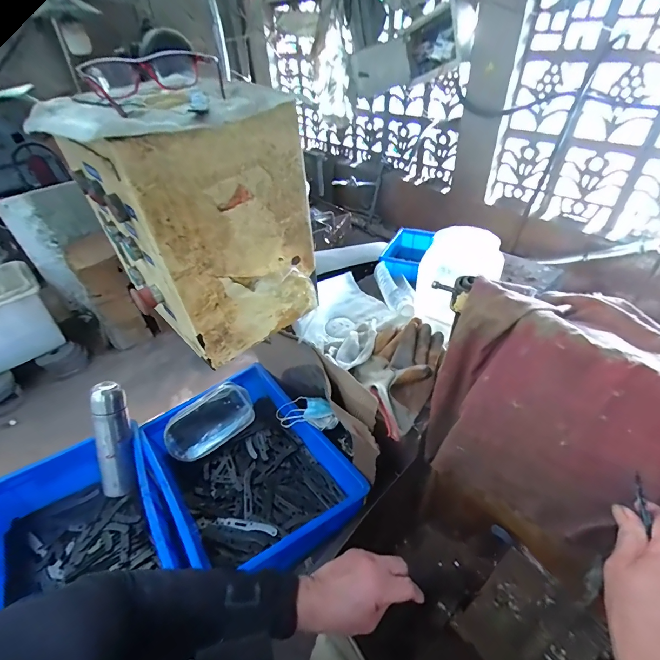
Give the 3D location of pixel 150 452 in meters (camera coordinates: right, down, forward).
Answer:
(-0.342, 0.234, 0.669)

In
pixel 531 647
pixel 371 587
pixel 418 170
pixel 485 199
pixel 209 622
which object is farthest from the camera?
pixel 418 170

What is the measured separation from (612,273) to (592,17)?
3.896 feet

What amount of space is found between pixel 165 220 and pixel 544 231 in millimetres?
2316

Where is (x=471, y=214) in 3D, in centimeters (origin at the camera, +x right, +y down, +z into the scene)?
(95.7, -78.1, 240.8)

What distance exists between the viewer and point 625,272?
70.25 inches

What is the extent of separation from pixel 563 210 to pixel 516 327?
6.671 ft

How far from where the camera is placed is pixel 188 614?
1.122 ft

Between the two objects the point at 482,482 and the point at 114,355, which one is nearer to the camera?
the point at 482,482

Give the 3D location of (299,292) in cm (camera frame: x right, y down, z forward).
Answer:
(-4.6, -5.6, 53.3)

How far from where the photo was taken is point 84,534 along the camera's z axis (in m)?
0.679

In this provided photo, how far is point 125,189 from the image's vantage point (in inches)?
13.86

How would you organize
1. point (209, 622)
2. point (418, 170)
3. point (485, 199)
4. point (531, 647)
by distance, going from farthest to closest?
point (418, 170) → point (485, 199) → point (531, 647) → point (209, 622)

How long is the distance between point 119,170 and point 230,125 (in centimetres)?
11.0

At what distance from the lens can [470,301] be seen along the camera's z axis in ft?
1.503

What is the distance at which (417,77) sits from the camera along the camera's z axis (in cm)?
239.8

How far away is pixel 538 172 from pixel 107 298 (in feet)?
8.239

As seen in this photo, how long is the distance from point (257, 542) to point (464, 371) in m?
0.484

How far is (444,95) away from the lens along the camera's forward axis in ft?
7.494

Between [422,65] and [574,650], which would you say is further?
[422,65]

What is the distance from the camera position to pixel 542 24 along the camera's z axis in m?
1.760

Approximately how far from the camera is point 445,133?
2.392 metres

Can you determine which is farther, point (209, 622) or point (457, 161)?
point (457, 161)
